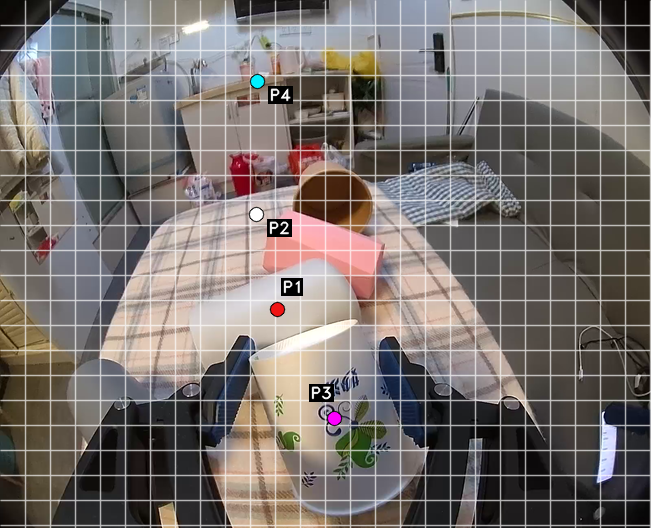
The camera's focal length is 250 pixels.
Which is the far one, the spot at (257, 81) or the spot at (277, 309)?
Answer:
spot at (257, 81)
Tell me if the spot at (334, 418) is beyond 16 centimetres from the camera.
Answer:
No.
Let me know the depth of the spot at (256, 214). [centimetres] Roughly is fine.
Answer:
37
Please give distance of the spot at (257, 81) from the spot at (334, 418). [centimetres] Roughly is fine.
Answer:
182
